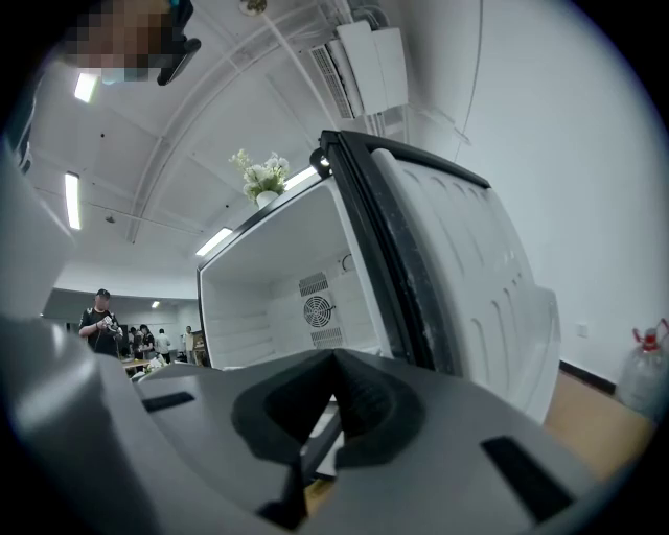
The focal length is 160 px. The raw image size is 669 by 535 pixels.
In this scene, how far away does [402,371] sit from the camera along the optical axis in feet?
0.22

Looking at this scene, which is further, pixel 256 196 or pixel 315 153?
pixel 256 196

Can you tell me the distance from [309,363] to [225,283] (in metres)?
0.39

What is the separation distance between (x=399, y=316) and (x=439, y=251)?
0.06 metres

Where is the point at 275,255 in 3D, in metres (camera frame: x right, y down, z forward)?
(-0.131, -0.026, 0.327)

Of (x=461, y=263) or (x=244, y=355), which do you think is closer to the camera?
(x=461, y=263)

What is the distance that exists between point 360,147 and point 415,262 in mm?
121

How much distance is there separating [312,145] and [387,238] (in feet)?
8.95

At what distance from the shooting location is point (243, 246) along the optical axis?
264 mm

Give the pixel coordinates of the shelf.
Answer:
(319, 444)

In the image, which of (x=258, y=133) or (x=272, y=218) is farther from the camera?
(x=258, y=133)

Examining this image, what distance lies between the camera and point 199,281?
31.0 centimetres

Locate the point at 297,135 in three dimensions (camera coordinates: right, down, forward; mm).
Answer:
(-563, -1923, 1861)

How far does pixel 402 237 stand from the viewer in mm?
106

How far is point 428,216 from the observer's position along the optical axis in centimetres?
11.6

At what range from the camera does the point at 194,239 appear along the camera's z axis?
2.98 meters

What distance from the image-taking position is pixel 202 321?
285 mm

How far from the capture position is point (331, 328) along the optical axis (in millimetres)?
377
